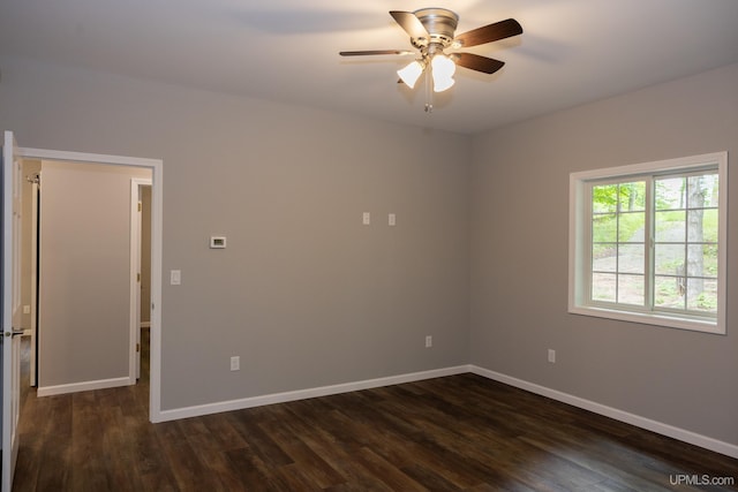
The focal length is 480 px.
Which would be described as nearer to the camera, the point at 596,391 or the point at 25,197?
the point at 596,391

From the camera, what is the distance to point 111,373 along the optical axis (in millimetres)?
4766

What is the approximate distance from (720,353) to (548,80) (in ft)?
7.56

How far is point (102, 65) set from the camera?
3.46 meters

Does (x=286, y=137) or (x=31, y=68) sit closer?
(x=31, y=68)

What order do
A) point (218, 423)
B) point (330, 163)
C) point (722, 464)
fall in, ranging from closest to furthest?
point (722, 464)
point (218, 423)
point (330, 163)

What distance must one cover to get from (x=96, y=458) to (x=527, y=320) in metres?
3.81

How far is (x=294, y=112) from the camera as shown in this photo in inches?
173

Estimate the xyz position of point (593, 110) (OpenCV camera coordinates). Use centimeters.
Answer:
(195, -118, 418)

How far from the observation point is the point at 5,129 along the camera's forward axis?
3.30 metres

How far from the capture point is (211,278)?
13.2 ft

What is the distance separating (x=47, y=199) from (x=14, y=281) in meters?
1.97

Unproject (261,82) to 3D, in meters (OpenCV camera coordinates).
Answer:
(-0.84, -1.28, 3.77)

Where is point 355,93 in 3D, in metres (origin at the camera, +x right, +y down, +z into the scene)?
(-0.11, -1.28, 4.04)

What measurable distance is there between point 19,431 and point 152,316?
1.18m

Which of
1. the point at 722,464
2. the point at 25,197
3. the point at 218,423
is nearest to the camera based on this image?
the point at 722,464

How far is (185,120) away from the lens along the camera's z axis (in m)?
3.91

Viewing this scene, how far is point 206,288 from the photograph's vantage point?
4000 mm

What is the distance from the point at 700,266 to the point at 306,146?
3348 mm

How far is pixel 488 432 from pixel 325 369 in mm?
1614

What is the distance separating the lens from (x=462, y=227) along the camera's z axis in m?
5.46

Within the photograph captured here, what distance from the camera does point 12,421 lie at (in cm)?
278

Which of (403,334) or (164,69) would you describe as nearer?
(164,69)
